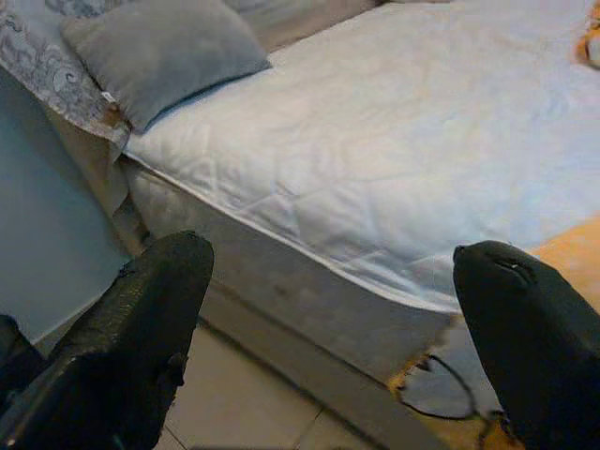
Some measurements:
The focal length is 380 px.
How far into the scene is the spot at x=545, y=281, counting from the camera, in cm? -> ~7.2 cm
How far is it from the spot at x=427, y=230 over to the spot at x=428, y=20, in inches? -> ~35.7 in
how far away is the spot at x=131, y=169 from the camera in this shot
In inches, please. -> ~32.9 in
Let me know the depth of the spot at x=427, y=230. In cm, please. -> ~44.5 cm
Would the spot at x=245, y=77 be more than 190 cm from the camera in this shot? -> no
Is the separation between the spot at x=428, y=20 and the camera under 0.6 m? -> no
